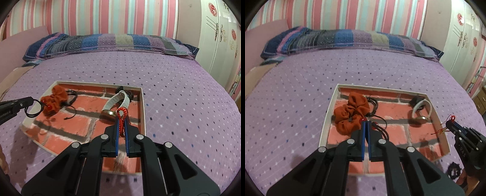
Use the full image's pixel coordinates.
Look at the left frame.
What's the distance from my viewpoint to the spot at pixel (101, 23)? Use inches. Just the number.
42.2
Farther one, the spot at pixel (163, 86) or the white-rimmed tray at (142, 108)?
spot at pixel (163, 86)
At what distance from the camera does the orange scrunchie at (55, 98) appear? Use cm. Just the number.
23.4
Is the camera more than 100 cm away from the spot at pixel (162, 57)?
no
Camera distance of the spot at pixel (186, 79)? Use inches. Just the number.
16.6
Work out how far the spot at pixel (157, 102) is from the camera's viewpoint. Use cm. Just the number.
28.6
